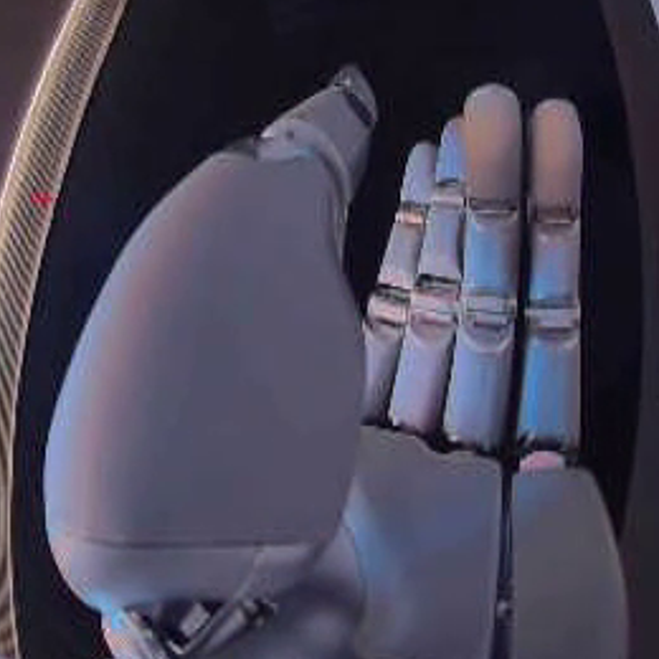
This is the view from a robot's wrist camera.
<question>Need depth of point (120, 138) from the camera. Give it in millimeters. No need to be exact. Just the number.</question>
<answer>832</answer>
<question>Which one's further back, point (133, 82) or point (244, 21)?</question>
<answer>point (133, 82)</answer>
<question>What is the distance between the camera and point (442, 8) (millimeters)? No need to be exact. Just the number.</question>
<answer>571</answer>
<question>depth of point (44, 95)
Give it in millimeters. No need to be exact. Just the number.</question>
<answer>798</answer>
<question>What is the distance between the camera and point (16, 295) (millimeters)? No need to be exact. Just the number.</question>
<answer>808</answer>
